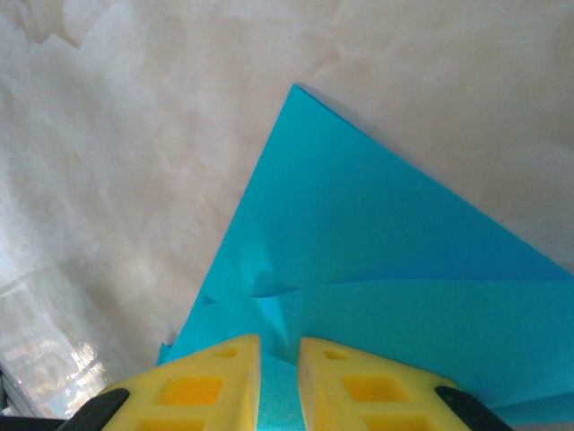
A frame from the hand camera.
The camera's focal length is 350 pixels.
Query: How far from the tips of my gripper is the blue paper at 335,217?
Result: 0.042 meters
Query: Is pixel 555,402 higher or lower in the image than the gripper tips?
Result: lower
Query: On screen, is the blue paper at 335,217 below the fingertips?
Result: no
